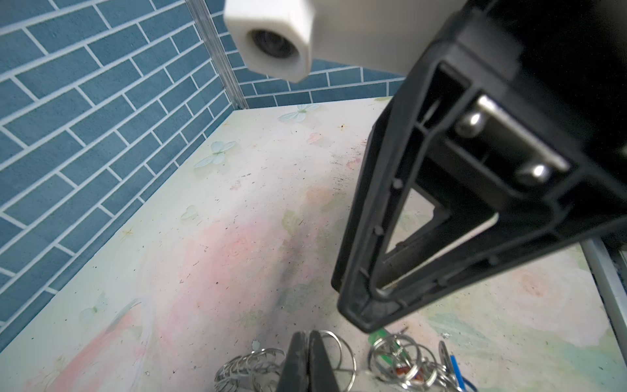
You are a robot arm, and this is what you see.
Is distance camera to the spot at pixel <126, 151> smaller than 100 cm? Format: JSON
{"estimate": true}
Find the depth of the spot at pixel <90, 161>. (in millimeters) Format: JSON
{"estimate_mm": 425}
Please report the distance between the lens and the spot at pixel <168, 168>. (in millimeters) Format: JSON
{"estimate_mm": 563}
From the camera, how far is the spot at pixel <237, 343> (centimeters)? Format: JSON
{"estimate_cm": 25.4}
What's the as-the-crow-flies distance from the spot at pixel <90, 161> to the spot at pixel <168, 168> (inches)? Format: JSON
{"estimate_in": 6.0}
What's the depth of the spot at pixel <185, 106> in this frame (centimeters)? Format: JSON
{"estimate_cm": 58.6}
